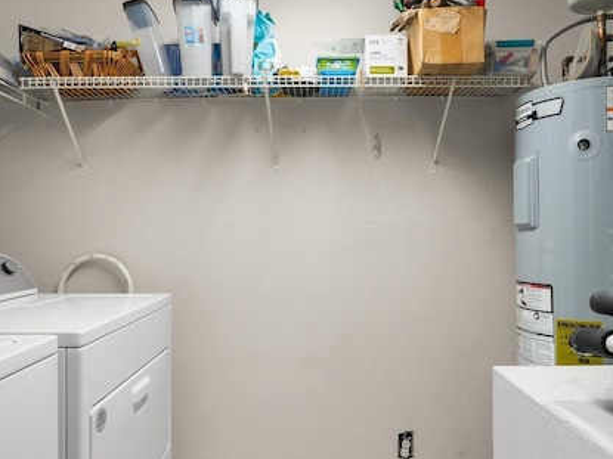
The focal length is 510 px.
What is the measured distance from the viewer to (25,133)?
2387 millimetres

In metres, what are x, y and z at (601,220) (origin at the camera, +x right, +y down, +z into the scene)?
(1.01, -0.03, 1.72)

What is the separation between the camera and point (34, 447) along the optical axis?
1125 millimetres

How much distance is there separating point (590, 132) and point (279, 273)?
1375 mm

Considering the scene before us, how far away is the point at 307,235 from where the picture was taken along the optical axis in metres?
2.37

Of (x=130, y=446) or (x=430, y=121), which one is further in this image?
(x=430, y=121)

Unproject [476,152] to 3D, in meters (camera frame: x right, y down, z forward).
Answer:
(0.79, -0.36, 2.36)

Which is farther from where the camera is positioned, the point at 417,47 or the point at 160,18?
the point at 160,18

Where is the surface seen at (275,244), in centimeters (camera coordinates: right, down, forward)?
(-14, 7, 237)

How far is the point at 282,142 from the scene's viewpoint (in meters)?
2.36

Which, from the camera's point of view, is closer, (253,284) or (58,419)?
(58,419)

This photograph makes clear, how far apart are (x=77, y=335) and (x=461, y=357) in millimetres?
1689

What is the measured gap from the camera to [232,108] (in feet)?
7.73

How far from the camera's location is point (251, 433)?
7.72ft

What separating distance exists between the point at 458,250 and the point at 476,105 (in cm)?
67

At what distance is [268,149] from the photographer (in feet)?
7.74

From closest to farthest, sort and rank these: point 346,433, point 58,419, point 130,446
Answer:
point 58,419 < point 130,446 < point 346,433

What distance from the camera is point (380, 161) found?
2.36 m

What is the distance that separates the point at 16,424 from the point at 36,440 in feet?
0.31

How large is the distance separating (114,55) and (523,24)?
1.81 m

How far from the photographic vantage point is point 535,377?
1152 mm

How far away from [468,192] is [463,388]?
904mm

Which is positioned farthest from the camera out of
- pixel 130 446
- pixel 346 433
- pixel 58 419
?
pixel 346 433
